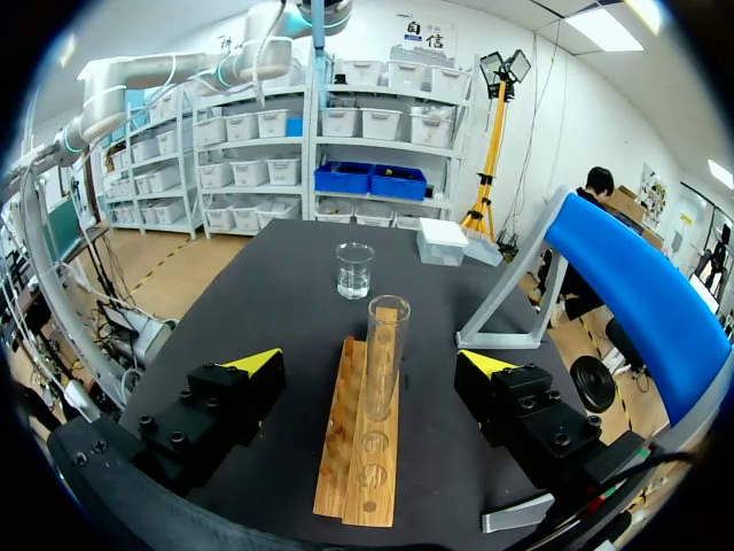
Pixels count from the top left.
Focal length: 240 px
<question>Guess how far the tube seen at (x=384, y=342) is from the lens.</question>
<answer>Depth: 119 mm.</answer>
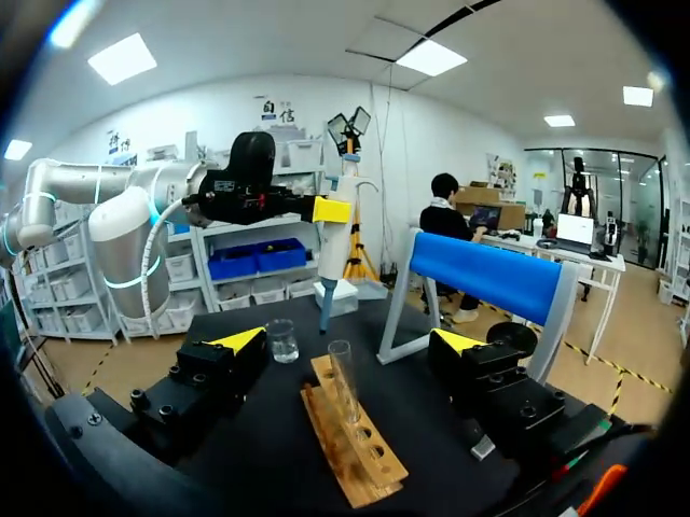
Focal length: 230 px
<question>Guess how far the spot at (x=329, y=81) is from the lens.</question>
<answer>Depth: 2163 mm.</answer>
